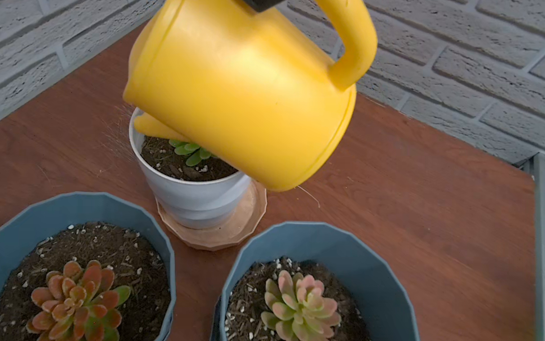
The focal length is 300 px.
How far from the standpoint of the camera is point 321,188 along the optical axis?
17.50 inches

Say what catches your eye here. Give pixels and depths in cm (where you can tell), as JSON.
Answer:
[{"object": "peach saucer", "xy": [224, 234], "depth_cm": 36.0}, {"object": "yellow watering can", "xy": [242, 98], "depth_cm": 16.6}, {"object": "green succulent", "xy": [191, 152]}, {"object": "small white pot", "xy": [195, 195], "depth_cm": 27.0}, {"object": "spout", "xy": [150, 125]}]

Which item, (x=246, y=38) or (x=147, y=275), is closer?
(x=246, y=38)

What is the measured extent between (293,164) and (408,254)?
0.978 ft

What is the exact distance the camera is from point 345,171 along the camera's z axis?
1.544 ft

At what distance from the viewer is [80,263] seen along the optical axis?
8.90 inches

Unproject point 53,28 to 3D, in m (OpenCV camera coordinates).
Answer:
(-0.343, -0.208, 0.441)

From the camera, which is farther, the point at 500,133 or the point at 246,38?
the point at 500,133

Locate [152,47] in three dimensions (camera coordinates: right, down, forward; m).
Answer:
(-0.060, -0.056, 0.145)

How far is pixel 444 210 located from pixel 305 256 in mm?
288

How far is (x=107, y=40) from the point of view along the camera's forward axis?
55.1 cm

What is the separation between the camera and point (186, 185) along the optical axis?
25.3 cm

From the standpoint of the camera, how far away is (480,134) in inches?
23.78

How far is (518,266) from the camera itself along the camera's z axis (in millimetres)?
449

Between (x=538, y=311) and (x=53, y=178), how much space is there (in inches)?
24.35

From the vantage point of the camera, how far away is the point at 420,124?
56.1 cm

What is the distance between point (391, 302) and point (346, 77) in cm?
16.2

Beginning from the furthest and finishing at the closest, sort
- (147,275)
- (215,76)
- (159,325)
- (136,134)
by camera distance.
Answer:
(136,134)
(147,275)
(159,325)
(215,76)
